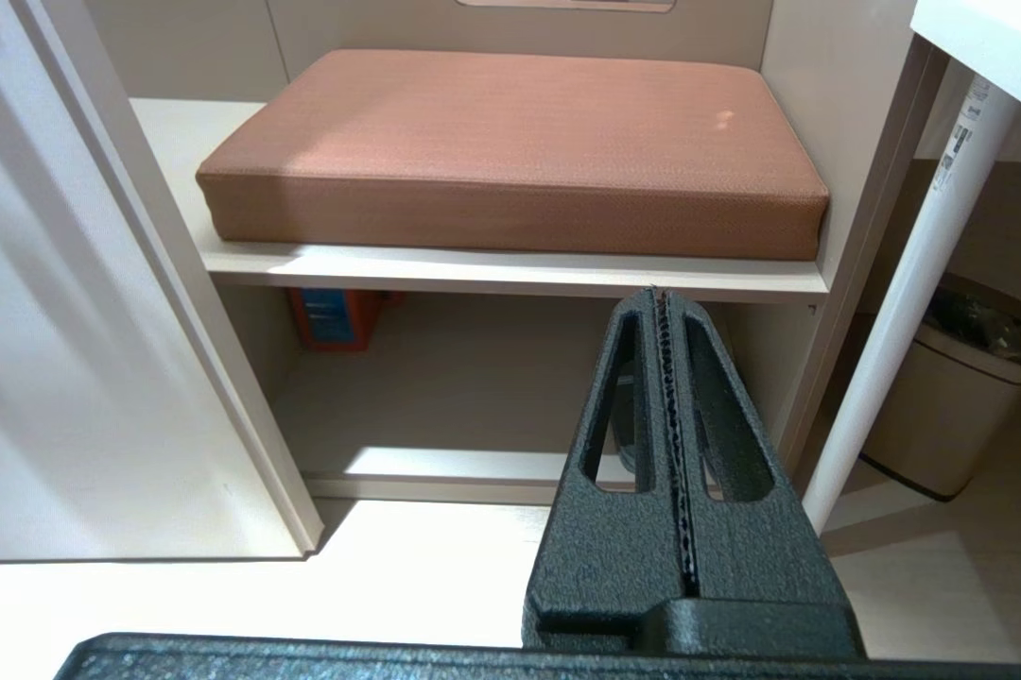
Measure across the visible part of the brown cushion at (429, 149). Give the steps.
True span ≈ 67.9 cm
Endpoints: (224, 142), (810, 162)
Span in pixels = sqrt((810 - 224)^2 + (162 - 142)^2) = 586 px
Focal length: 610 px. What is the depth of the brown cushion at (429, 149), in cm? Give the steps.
Depth = focal length * true span / span in pixels = 610 * 67.9 / 586 = 70.7 cm
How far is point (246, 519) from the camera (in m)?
0.798
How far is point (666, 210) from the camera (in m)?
0.673
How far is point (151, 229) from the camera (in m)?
0.534
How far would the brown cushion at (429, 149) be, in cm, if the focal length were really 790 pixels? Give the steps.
Depth = focal length * true span / span in pixels = 790 * 67.9 / 586 = 91.5 cm
